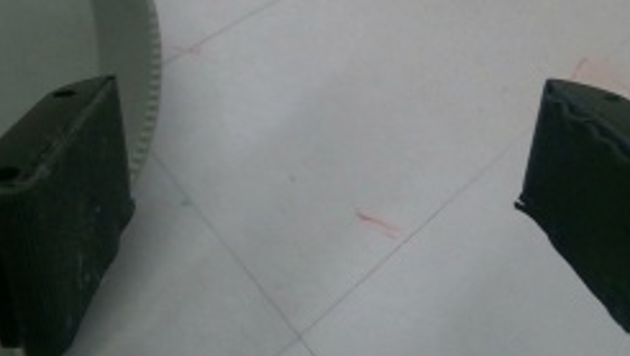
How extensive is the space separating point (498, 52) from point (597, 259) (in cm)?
13.2

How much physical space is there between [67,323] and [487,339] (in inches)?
4.82

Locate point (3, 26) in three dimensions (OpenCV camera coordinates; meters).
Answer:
(-0.098, -0.047, 0.169)

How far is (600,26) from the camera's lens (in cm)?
22.2

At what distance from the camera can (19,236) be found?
2.80 inches

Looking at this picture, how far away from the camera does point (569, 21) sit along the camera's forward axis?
22.0cm

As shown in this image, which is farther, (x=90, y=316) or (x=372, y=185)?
(x=372, y=185)

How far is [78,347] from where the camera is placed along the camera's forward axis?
5.52 inches

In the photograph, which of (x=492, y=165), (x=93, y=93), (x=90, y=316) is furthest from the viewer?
(x=492, y=165)

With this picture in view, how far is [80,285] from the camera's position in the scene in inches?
3.29

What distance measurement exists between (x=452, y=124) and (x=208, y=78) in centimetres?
8.3

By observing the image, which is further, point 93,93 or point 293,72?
point 293,72

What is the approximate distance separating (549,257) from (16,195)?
15.7 cm

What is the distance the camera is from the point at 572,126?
94mm

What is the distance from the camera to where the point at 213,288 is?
15.3 cm

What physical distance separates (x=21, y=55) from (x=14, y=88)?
1.2 centimetres

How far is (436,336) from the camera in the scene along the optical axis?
0.161 meters

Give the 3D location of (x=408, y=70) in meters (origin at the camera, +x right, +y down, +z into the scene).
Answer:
(0.032, -0.038, 0.195)

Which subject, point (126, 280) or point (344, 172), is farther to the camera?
point (344, 172)

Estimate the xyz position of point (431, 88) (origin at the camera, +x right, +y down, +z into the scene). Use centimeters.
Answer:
(4.0, -3.1, 19.4)

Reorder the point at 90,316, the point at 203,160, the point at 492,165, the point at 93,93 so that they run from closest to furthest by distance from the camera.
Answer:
1. the point at 93,93
2. the point at 90,316
3. the point at 203,160
4. the point at 492,165

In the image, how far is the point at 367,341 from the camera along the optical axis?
0.512 feet

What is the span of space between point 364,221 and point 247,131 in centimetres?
4.6
